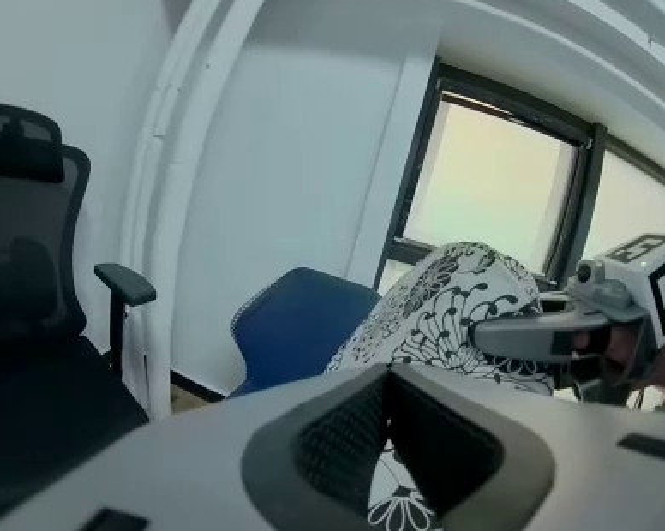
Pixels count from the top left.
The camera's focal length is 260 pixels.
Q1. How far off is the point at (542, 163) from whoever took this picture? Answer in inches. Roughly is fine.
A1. 37

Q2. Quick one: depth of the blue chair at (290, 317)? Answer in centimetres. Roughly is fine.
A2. 72

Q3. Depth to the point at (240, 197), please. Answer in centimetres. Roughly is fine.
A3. 92

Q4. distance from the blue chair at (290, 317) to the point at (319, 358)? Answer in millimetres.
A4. 136

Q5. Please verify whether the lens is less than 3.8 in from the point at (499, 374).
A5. no

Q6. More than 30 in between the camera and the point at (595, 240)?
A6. yes

